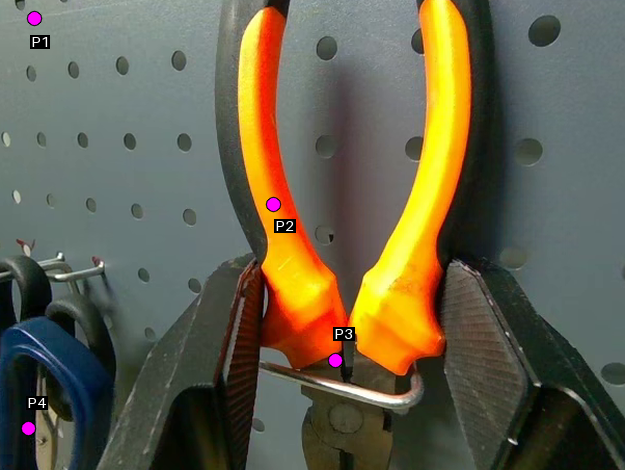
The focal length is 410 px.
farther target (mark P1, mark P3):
Mark P1
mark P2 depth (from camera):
83 millimetres
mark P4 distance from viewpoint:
162 millimetres
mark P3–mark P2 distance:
38 millimetres
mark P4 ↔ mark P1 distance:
163 millimetres
